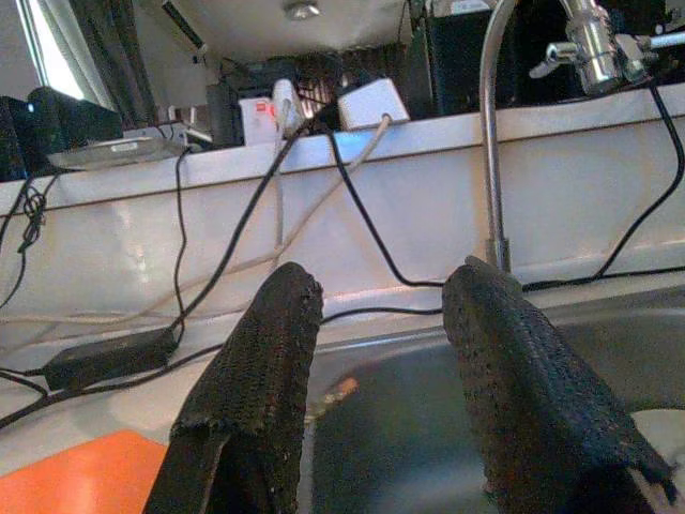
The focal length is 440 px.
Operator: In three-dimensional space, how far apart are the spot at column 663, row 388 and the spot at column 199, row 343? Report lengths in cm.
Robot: approximately 54.8 cm
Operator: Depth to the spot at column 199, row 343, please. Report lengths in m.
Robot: approximately 0.541 m
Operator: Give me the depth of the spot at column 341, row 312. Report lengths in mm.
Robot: approximately 554 mm
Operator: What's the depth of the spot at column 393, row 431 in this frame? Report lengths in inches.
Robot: approximately 18.5 in
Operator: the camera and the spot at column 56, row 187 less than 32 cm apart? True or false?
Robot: false
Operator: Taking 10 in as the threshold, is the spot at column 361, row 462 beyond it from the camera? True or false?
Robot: true
